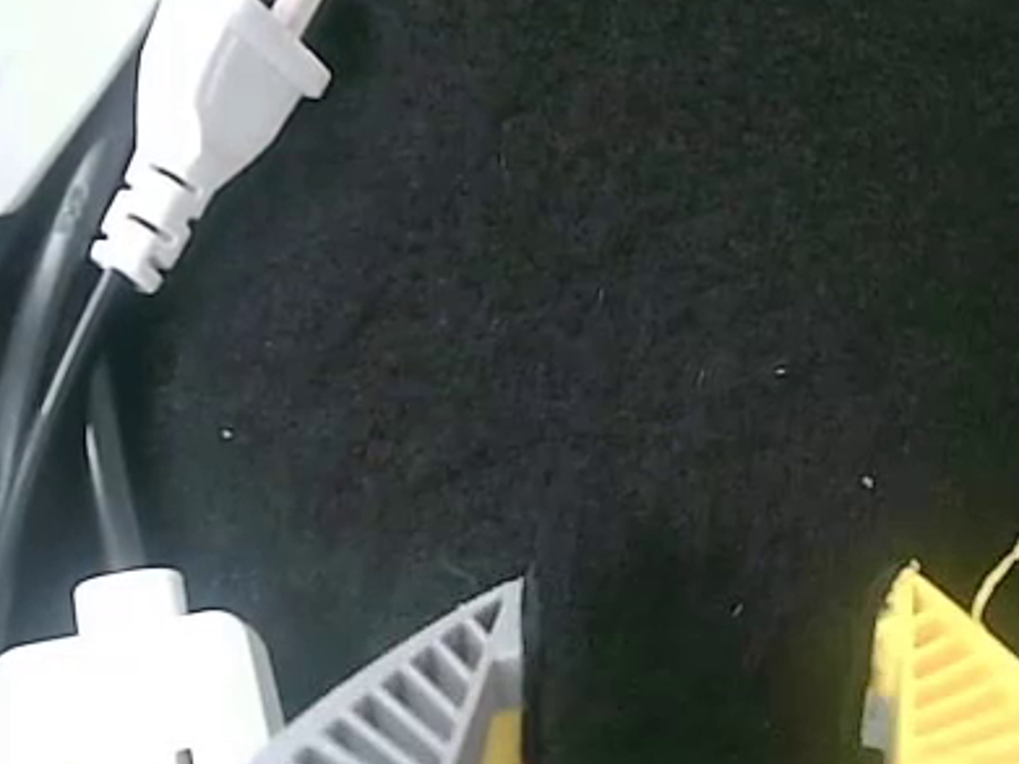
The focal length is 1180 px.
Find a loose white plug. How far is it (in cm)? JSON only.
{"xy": [222, 82], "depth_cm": 14.5}
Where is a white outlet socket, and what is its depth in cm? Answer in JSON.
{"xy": [115, 739], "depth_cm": 12.5}
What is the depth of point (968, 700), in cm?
11.1
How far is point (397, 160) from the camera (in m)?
0.163
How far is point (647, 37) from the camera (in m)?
0.171
